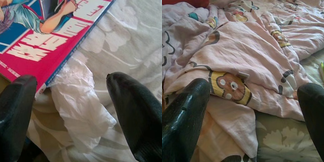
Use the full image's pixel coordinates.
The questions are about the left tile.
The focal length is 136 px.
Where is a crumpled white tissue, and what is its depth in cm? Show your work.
Location: (78, 101)
Edge pixels: (62, 68), (99, 141)
Span in pixels = sqrt((99 - 62)^2 + (141 - 68)^2) = 82 px
Actual span: about 7.6 cm
Depth = focal length * actual span / span in pixels = 136 * 7.6 / 82 = 12.6 cm
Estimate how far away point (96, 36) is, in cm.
16.1
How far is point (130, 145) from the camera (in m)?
0.075
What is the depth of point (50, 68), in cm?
13.1
